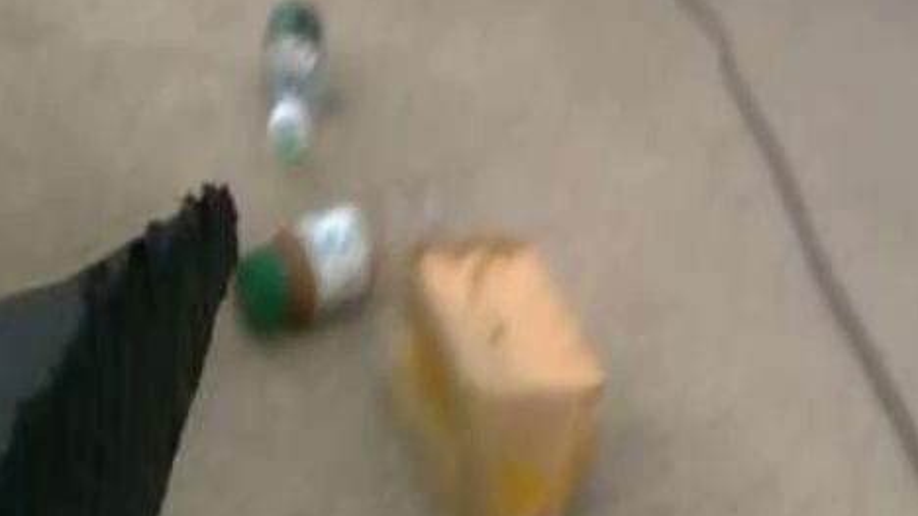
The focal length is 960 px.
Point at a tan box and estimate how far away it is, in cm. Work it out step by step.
Position in the image: (493, 360)
Edges: (411, 429), (593, 357)
Span in the image = √((593 - 411)² + (429 - 357)²) = 196 px
True span ≈ 11.8 cm
Distance = focal length × true span / span in the image = 960 × 11.8 / 196 = 57.8 cm
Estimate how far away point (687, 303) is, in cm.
81.0
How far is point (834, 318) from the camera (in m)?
0.848
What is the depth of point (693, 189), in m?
0.978
